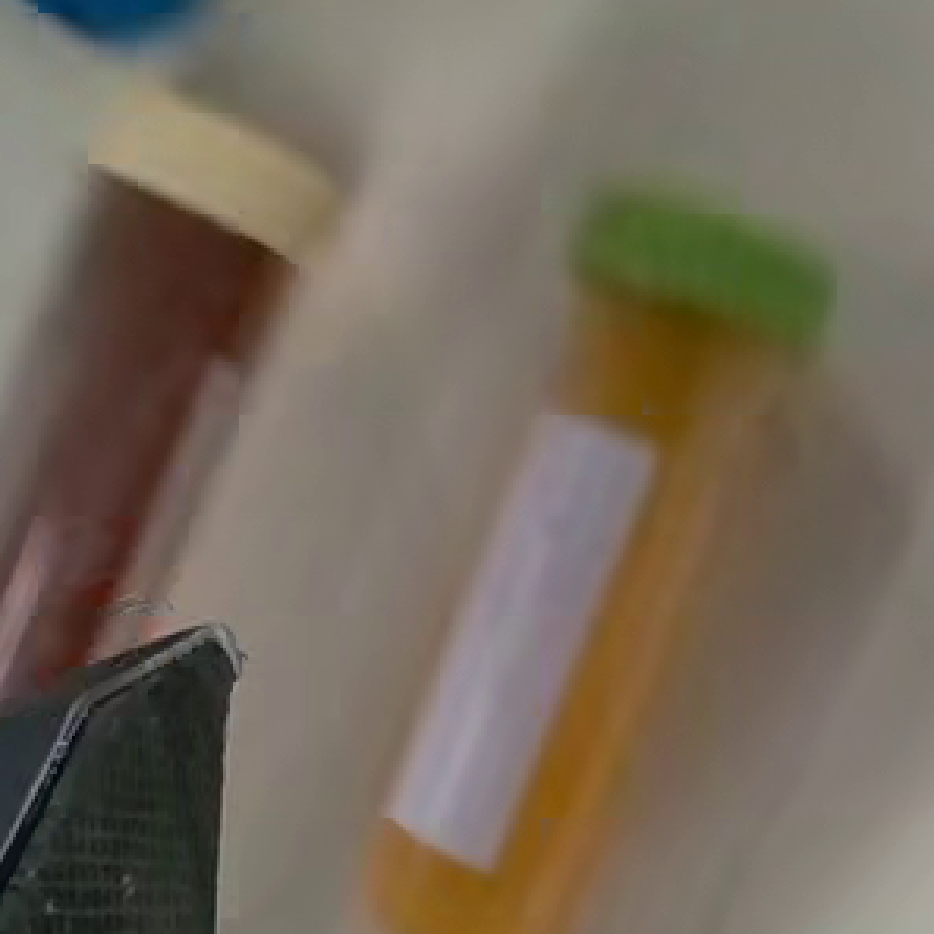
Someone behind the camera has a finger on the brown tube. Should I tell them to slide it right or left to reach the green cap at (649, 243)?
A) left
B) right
B
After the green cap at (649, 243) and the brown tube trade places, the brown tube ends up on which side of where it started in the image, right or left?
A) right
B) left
A
